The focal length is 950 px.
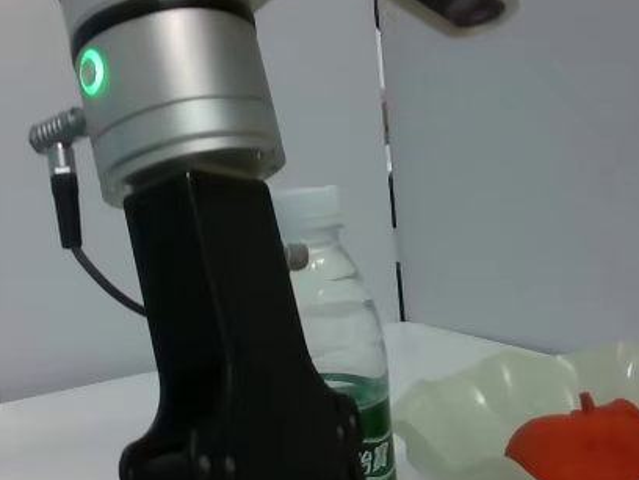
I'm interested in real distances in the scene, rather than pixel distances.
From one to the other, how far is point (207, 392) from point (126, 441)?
0.44m

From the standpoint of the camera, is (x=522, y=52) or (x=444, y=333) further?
(x=444, y=333)

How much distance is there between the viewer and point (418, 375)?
770 millimetres

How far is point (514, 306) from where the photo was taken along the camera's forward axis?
83.7 centimetres

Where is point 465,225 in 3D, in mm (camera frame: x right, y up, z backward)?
(136, 14, -882)

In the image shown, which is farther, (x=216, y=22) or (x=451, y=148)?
(x=451, y=148)

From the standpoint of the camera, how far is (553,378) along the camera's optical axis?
563 mm

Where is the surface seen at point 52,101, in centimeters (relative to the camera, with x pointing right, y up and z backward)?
(-23.5, 12.2, -83.6)

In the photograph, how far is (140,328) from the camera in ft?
2.90

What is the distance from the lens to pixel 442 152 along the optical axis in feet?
2.95

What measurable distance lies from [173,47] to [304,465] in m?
0.12

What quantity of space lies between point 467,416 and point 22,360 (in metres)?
0.47

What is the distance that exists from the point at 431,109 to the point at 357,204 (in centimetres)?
12.7

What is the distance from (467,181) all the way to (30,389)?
0.44 meters

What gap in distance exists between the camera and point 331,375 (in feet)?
1.33

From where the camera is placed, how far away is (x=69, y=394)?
2.661ft

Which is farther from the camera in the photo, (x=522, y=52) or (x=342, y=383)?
(x=522, y=52)

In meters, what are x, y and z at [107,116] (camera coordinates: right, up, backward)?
(-0.060, 0.035, -0.268)

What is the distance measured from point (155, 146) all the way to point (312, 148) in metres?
0.69

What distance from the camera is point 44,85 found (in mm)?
833

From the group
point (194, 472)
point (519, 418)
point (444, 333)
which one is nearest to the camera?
point (194, 472)

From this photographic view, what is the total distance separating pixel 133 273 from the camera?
87.6cm

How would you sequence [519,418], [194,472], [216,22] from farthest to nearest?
[519,418], [216,22], [194,472]
